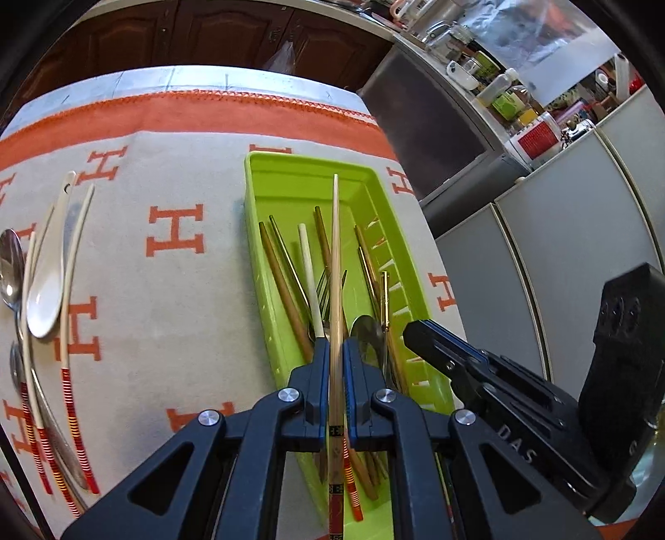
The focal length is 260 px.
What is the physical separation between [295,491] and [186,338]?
0.131m

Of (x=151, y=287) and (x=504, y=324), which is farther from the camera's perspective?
(x=504, y=324)

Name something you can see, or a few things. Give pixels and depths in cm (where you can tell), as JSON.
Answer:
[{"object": "pale wooden chopstick", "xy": [336, 258], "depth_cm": 14.6}, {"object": "metal spoon", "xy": [11, 266]}, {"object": "white ceramic spoon", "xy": [46, 287]}, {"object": "green plastic tray", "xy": [260, 249], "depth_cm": 13.9}]

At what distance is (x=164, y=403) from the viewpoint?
0.123 m

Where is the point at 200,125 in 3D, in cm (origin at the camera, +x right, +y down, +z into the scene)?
(-13.6, -16.4, 20.6)

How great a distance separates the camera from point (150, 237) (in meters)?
0.153

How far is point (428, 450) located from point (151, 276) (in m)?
0.183

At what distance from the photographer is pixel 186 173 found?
0.182 m

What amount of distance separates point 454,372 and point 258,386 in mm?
120

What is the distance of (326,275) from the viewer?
20.5cm

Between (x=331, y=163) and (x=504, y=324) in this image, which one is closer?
(x=331, y=163)

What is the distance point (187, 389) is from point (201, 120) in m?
0.258

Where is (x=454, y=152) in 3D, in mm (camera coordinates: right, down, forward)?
(308, -323, 526)

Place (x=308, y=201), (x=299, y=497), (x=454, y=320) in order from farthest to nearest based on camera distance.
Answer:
(x=454, y=320) > (x=308, y=201) > (x=299, y=497)

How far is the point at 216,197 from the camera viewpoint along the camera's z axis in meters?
0.188

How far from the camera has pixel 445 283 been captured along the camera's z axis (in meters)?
0.273

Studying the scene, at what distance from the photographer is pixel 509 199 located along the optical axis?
441 millimetres

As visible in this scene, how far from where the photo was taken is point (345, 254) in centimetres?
22.2
